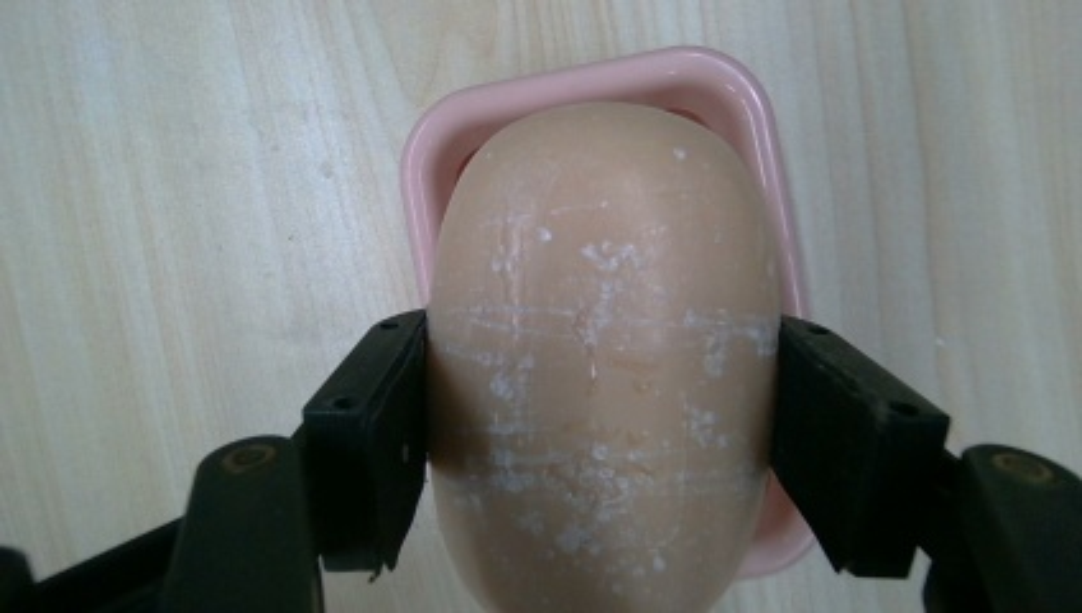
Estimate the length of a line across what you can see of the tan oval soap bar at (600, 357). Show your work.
Real size: about 5.1 cm
Edge pixels: (429, 357), (774, 357)
Size in the image = 774 - 429 = 345 px
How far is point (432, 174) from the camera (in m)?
0.122
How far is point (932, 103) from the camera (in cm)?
15.0
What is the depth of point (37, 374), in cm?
16.4
